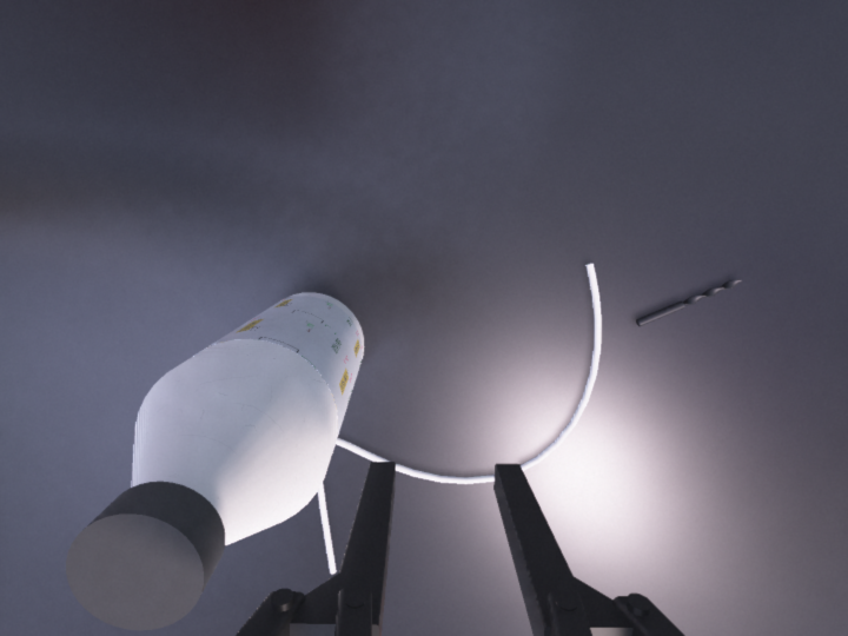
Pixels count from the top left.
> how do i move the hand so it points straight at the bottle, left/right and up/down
Shift 63 mm to the left and 20 mm up.
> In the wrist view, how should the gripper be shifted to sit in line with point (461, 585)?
Move 21 mm to the right and 178 mm down.
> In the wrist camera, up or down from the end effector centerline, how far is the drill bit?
31 mm up in the tool frame.
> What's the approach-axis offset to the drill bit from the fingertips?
Roughly 151 mm.
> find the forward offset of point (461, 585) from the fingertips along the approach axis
150 mm from the fingertips.
